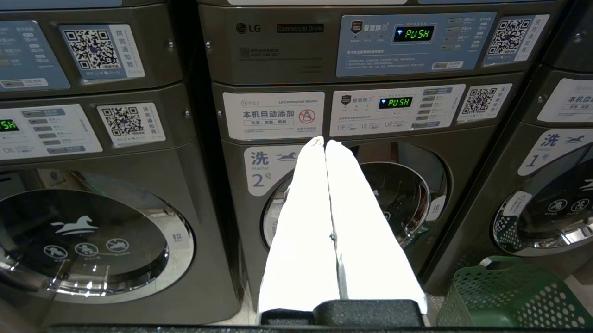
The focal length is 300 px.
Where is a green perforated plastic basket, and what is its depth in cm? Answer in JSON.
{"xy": [505, 296], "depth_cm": 114.2}
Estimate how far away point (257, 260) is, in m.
0.915
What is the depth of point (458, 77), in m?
0.586
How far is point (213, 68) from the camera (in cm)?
52.7
